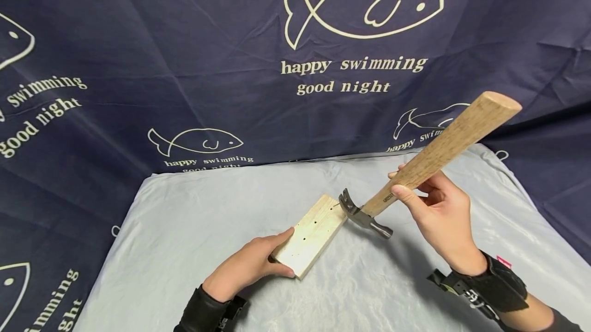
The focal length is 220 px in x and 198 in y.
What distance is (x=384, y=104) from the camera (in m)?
0.449

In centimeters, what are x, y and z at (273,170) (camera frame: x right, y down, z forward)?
(-7.8, 1.7, 64.9)

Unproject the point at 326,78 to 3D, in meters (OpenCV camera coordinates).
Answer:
(0.054, -0.189, 0.419)

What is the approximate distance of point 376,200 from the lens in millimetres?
377

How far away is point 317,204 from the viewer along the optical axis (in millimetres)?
521

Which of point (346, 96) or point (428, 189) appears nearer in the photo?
point (428, 189)

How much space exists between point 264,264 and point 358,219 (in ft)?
0.659

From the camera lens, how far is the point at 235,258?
36.2 cm

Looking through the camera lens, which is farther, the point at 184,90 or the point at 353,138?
the point at 353,138

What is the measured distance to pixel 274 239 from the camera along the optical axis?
0.415 meters

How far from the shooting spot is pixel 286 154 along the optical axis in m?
0.609

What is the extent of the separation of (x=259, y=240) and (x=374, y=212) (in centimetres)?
22.3

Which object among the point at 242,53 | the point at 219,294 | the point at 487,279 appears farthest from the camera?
the point at 242,53

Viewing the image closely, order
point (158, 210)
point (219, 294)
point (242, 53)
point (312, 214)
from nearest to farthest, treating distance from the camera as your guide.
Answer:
point (219, 294) < point (242, 53) < point (312, 214) < point (158, 210)

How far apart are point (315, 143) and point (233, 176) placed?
10.75 inches

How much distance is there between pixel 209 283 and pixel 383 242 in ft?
1.200

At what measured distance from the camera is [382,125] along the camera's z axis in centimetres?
51.0

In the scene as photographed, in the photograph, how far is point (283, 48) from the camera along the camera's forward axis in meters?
0.370

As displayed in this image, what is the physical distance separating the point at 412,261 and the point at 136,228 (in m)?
0.659

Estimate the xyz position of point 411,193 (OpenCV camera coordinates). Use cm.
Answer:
(16.1, 4.4, 30.7)

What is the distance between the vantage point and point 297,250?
1.468ft

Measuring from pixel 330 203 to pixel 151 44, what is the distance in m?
0.477

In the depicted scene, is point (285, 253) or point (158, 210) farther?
point (158, 210)
